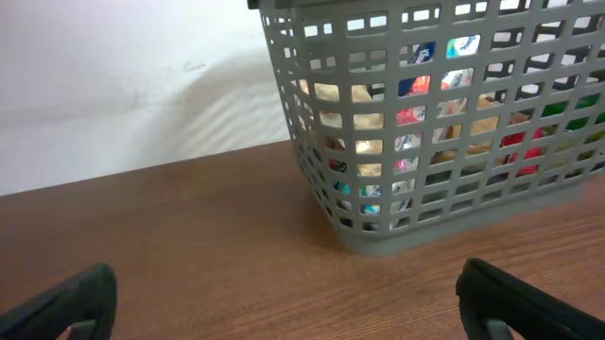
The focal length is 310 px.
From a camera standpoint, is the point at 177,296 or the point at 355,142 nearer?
the point at 355,142

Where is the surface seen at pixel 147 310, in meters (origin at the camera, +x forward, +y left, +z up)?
(0.305, 0.155, -0.140)

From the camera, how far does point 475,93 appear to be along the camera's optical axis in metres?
0.24

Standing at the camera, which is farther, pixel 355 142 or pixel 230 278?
pixel 230 278

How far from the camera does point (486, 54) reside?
0.719 ft

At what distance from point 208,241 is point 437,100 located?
0.30 m

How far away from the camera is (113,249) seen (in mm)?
391

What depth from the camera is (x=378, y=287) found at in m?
0.30

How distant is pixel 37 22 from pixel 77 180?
270 mm

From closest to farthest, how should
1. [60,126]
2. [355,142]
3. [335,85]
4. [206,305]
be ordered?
[335,85]
[355,142]
[206,305]
[60,126]

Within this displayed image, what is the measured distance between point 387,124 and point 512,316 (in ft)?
0.57

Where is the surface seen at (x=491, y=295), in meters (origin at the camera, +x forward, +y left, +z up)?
(0.081, -0.050, -0.033)

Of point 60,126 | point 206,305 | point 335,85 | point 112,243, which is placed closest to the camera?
point 335,85

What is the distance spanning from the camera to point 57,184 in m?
0.57

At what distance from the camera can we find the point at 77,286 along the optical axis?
7.7cm

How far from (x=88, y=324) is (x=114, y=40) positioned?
20.94 inches

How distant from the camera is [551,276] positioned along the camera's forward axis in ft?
0.94

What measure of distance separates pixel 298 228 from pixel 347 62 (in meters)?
0.23

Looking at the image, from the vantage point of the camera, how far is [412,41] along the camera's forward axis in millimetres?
197

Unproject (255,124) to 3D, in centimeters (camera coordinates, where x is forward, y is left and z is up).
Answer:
(60.1, 9.3, 9.2)

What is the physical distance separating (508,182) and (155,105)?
54.1cm

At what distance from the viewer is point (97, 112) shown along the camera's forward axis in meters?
0.53

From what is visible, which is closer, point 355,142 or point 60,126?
point 355,142
